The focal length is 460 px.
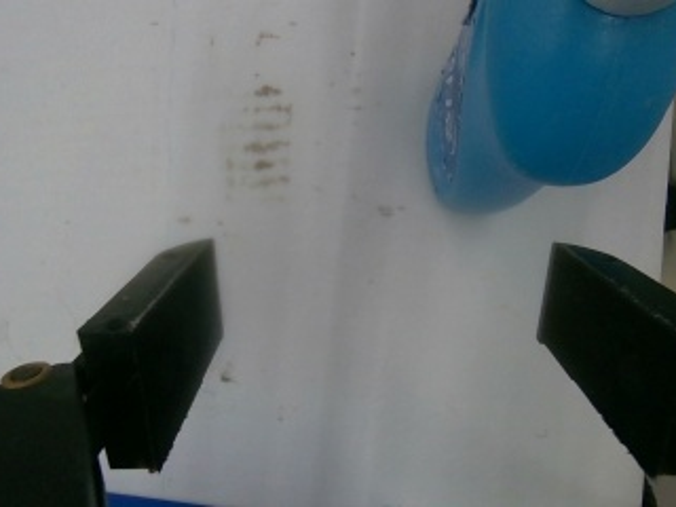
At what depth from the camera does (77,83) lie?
0.290m

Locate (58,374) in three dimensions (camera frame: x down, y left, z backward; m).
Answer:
(0.018, 0.041, -0.067)

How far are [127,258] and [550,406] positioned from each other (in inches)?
10.85

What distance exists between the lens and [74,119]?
0.955 feet

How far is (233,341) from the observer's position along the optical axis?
0.941 ft

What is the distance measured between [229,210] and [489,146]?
178mm

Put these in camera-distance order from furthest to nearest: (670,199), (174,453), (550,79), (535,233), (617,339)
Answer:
(670,199)
(174,453)
(535,233)
(550,79)
(617,339)

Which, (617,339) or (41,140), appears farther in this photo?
(41,140)

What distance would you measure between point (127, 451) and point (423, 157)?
235 millimetres

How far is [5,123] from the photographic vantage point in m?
0.295

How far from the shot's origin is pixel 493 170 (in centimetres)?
17.0

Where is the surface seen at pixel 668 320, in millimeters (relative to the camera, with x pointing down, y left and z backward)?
(10, -51, -70)

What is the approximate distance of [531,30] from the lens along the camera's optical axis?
0.361 ft

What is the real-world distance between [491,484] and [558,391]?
70 millimetres

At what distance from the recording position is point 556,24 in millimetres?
105

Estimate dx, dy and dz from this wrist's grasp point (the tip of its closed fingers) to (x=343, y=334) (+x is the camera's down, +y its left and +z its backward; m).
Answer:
(0.042, 0.006, -0.167)

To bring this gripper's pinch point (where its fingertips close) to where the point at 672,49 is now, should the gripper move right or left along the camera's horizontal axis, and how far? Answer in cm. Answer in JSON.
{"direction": "right", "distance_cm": 6.8}

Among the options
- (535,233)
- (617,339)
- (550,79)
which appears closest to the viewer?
(617,339)

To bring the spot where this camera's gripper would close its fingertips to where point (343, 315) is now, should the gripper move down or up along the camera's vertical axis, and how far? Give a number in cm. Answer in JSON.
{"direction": "down", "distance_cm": 3.0}

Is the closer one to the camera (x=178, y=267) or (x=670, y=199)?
(x=178, y=267)

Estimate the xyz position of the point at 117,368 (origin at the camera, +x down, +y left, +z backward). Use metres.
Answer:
(0.018, 0.034, -0.070)

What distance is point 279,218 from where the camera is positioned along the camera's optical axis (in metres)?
0.282

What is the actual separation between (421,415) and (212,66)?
0.250 m

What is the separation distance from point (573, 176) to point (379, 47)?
18.3 centimetres

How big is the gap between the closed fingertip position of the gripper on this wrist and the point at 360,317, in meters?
0.169

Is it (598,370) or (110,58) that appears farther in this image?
(110,58)

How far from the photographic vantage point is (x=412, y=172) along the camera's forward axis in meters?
0.275
